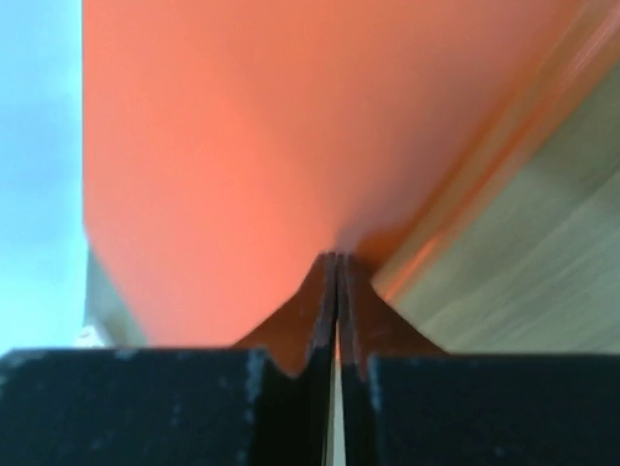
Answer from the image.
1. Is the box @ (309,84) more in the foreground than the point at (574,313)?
Yes
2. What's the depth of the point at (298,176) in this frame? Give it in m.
0.154 m
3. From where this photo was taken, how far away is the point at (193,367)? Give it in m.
0.035 m
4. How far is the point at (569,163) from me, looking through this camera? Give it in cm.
16.2 cm
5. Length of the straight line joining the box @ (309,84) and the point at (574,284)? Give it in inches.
5.0 in
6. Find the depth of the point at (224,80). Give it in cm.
16.6 cm
